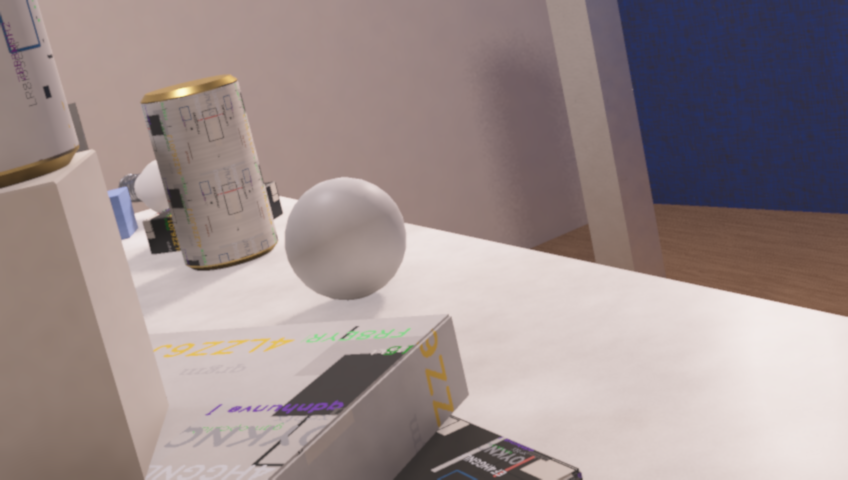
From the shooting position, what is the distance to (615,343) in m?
0.501

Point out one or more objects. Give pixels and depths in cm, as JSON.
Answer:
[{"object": "can", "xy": [210, 172], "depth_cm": 77.7}]

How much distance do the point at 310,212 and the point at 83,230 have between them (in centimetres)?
28.2

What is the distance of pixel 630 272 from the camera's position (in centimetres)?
59.2

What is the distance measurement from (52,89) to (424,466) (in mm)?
169

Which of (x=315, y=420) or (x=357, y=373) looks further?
(x=357, y=373)

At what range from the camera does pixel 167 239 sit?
88.3 centimetres

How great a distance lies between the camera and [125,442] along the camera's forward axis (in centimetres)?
34.5

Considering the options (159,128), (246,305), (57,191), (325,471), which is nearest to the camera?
(57,191)

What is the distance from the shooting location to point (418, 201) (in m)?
3.973

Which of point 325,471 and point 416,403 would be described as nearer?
point 325,471

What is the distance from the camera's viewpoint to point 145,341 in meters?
0.395

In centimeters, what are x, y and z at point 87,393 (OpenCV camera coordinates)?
(-9.6, 4.4, 34.1)

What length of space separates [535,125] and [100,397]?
397.3 cm

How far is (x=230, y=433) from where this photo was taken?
0.372 metres

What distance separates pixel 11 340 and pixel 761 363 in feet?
0.879

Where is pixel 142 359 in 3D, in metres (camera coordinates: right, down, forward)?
(-0.091, 0.038, 0.383)

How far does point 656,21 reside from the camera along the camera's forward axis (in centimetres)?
421.9
